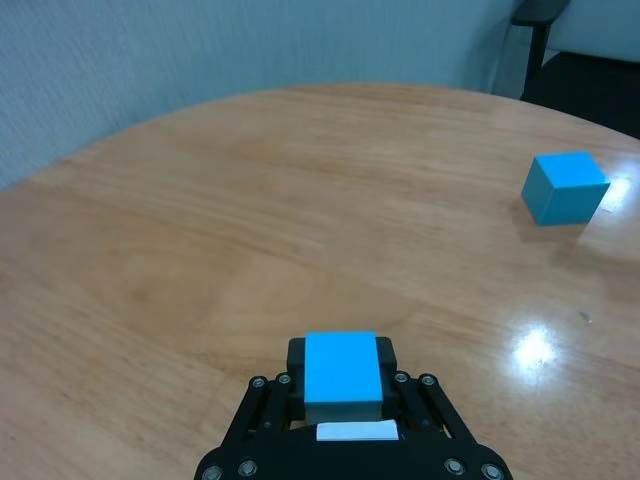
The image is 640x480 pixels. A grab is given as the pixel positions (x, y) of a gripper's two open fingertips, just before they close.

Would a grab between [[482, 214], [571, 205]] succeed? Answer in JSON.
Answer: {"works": false, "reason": "finger_hits_object"}

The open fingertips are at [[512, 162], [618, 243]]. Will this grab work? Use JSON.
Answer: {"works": true}

